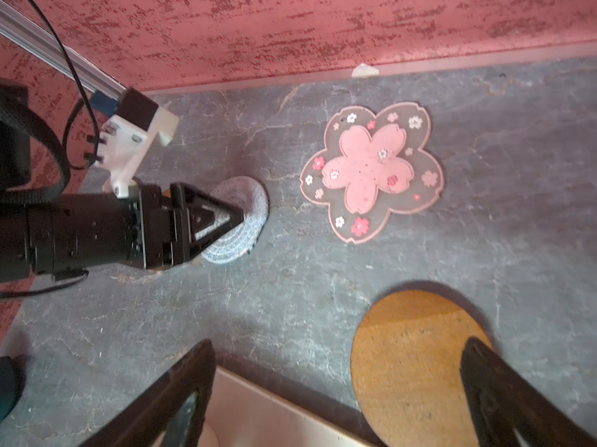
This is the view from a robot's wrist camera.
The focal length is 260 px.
[request] Say how far the tool tip is from the brown disc at 415,330. No need to be exact. Don't use digits.
[reply] Fourteen centimetres
[request] Along the approach direction, how far must the gripper still advance to reach the pink flower coaster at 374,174? No need to be exact. Don't use digits.
[reply] Twenty centimetres
[request] In which lateral direction, left or right, does the pink flower coaster sit relative to the gripper?
[reply] Right
